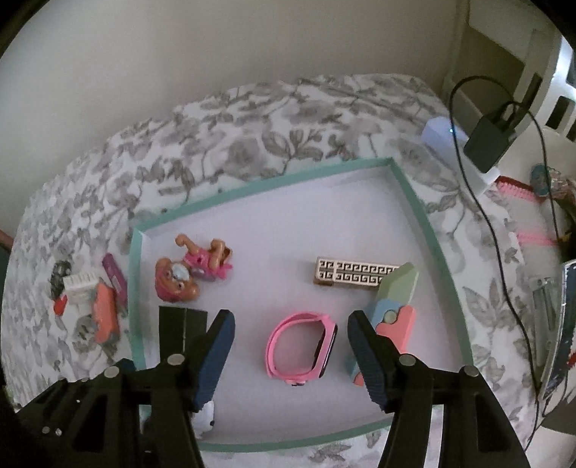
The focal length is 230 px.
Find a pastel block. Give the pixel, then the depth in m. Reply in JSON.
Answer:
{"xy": [393, 312], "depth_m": 0.155}

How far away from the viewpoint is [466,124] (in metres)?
0.32

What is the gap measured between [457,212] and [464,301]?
10.0 cm

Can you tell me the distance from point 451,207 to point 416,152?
0.09 metres

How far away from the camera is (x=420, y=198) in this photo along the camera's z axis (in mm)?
225

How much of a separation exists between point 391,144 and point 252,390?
310 millimetres

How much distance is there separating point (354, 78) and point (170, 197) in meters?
0.36

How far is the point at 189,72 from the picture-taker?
35.9cm

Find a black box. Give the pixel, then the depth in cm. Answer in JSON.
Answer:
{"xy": [181, 327], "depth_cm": 15.7}

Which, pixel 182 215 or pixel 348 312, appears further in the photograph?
pixel 182 215

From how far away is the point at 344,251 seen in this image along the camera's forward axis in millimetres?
207

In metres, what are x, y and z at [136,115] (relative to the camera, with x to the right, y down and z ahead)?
(-0.348, -0.284, 0.408)

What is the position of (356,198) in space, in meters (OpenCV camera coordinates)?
(0.069, -0.037, 0.230)

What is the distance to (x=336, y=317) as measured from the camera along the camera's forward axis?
0.600 ft

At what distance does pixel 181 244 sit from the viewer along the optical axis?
20.1cm

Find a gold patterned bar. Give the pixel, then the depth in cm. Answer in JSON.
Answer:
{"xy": [355, 276], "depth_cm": 18.1}

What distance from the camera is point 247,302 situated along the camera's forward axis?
198 mm

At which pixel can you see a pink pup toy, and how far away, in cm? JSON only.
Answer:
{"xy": [188, 274], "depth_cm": 19.2}

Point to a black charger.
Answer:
(491,139)

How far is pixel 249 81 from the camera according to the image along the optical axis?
0.40 m

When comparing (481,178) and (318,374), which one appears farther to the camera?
(481,178)

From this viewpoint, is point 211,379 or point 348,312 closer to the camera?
point 211,379

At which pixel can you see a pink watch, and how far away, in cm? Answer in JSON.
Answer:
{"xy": [302, 351], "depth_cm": 17.3}
